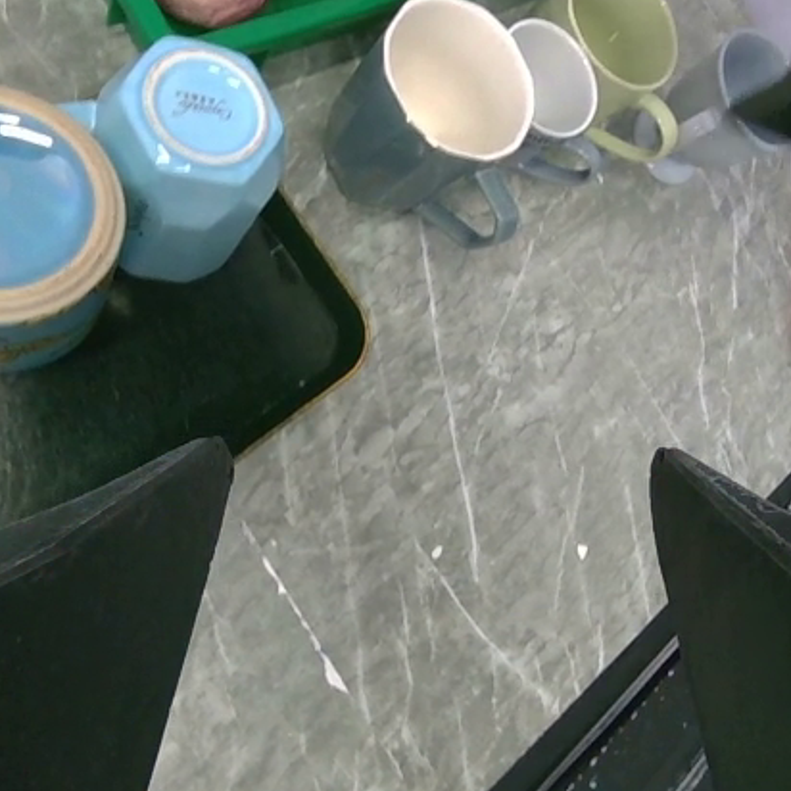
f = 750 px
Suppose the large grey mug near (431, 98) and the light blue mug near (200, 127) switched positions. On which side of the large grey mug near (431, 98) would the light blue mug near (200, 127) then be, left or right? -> right
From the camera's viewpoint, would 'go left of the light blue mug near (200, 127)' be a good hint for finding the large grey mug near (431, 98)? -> no
